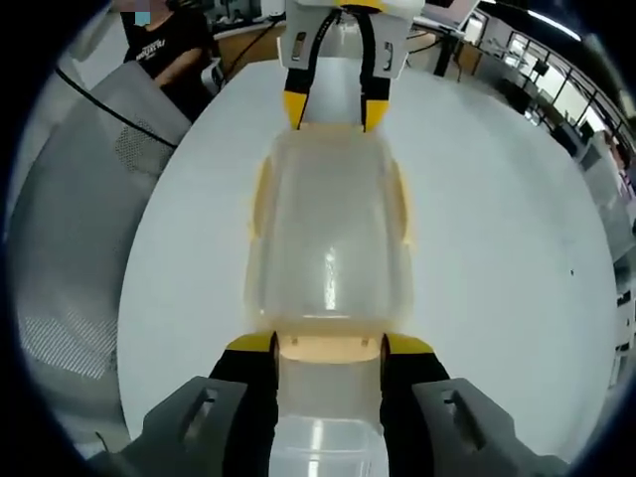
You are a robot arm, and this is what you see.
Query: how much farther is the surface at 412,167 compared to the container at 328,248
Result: 5.9 cm
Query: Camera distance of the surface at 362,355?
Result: 10.8 cm
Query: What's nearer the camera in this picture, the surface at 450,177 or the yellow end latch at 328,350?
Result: the yellow end latch at 328,350
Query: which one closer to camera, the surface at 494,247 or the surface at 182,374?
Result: the surface at 182,374
